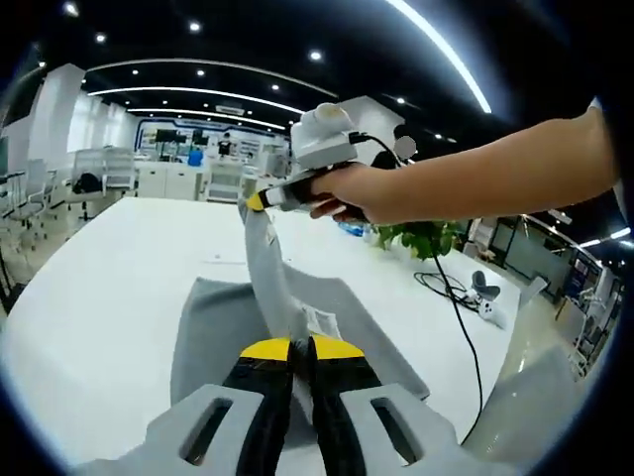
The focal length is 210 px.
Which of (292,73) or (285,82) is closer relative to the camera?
(292,73)

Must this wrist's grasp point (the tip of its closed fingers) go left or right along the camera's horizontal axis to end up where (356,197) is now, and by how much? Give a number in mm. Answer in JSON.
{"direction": "right", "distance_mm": 48}

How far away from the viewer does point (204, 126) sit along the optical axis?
4827 mm

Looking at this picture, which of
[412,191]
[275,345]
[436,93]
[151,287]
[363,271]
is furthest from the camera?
[436,93]

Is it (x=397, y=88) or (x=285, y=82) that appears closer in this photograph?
(x=397, y=88)

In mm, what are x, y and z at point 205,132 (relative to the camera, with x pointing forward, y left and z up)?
(4890, 3054, 3128)

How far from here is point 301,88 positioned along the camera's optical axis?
3.707m

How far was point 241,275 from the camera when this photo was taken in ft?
1.489

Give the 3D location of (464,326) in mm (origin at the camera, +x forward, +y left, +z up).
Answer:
(436, -425, -238)

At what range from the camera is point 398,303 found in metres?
0.507

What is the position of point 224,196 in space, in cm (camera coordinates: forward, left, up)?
(252.6, 113.7, 57.8)

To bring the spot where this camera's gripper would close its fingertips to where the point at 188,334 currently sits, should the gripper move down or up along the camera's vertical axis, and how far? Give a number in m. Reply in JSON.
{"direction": "down", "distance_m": 0.088}

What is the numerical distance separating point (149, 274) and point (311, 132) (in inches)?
15.91

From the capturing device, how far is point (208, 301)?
334 millimetres

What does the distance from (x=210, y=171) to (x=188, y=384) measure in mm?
2765

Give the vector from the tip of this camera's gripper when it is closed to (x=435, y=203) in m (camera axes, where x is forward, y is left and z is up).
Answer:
(0.040, -0.114, 0.084)

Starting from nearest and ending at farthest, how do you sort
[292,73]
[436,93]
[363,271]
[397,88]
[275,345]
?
[275,345] < [363,271] < [436,93] < [397,88] < [292,73]

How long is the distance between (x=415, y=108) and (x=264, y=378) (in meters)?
4.340

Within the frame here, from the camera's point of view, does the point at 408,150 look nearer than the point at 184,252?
No

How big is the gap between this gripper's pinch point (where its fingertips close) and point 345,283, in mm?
440

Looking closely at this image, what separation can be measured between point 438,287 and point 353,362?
76.3 cm

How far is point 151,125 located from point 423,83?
21.599 ft

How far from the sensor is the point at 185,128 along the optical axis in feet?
15.053

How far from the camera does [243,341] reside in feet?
0.915

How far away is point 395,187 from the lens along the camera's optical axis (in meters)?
0.184

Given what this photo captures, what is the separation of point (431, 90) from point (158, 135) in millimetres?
6384

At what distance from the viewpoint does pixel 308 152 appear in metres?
0.227
